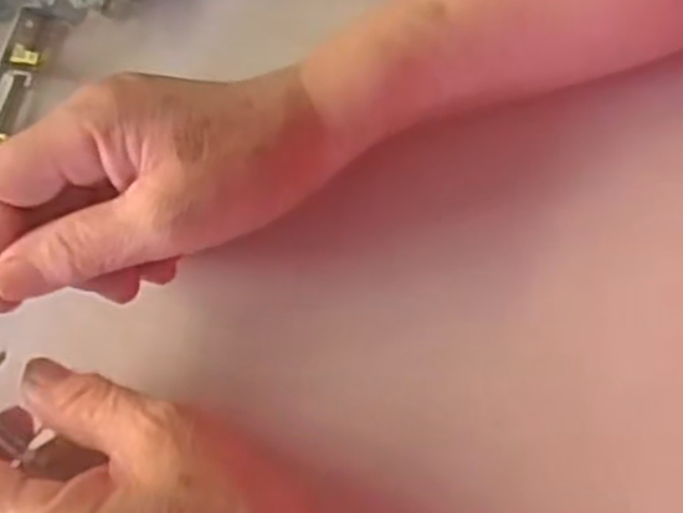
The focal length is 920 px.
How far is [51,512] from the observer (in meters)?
0.315

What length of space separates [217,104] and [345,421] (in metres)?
0.141

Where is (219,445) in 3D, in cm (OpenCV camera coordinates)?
(-4.1, 6.6, 34.1)

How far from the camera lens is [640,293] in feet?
1.279

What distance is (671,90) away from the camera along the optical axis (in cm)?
39.2

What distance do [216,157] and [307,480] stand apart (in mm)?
138

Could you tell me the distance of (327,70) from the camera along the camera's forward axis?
35.5cm

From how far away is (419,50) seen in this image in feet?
1.145

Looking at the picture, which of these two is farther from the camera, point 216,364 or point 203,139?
point 216,364

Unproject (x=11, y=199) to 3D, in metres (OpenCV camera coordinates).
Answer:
(-0.114, -0.022, 0.341)

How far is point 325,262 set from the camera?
1.321 ft

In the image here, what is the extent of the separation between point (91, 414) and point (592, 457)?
197mm

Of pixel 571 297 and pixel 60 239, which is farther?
pixel 571 297

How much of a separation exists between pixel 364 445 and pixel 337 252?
81 mm

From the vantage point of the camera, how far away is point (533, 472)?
1.248 ft

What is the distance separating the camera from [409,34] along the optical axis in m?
0.349

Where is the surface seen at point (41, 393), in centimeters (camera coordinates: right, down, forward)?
(-10.6, 4.8, 35.5)

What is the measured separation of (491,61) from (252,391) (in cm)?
16.8

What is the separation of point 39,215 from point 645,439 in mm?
254

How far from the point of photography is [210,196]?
0.332 meters
